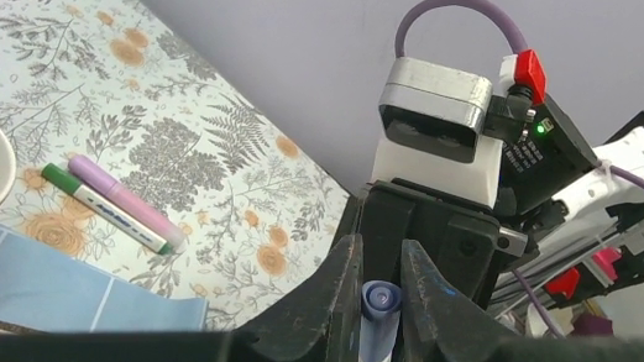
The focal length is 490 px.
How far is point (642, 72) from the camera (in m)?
0.66
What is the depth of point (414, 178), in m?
0.23
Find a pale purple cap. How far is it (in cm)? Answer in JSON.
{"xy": [83, 167], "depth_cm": 41.7}
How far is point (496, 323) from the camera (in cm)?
8.1
